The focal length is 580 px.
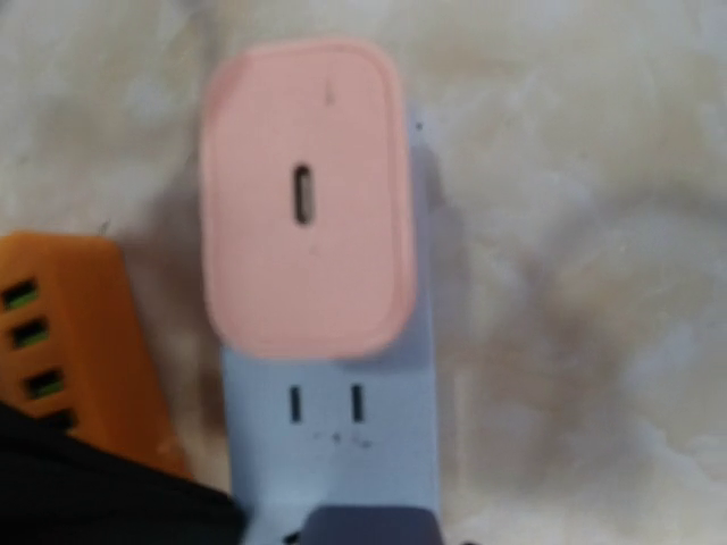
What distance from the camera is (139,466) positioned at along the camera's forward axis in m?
0.100

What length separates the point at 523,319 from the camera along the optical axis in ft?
0.455

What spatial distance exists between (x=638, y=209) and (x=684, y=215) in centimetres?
1.2

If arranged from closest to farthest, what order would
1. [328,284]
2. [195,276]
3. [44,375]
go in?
[328,284] < [44,375] < [195,276]

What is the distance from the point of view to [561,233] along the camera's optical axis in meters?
0.138

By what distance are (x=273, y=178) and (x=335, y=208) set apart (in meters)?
0.012

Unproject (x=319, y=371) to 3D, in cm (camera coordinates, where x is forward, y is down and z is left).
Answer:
(11.4, 2.0, 0.8)

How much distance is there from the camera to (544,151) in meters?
0.139

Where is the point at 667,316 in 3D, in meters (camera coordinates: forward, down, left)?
(0.134, 0.011, -0.077)

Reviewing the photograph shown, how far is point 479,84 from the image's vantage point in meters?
0.142

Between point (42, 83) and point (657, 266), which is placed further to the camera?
point (42, 83)

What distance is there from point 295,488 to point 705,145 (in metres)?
0.129

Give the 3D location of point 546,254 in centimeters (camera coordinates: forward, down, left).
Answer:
(13.8, -0.4, -4.6)

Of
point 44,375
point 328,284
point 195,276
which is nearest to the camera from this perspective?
point 328,284

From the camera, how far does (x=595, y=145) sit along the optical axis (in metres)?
0.137

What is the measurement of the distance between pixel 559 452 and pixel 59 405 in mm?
120

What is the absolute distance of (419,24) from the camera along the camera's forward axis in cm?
14.4

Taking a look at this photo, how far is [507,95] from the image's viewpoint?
0.141m

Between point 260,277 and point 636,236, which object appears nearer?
point 260,277

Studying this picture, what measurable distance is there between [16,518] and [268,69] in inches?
3.24

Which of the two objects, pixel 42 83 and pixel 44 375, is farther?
pixel 42 83

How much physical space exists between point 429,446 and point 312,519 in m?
0.027

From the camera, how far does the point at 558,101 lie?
0.139m
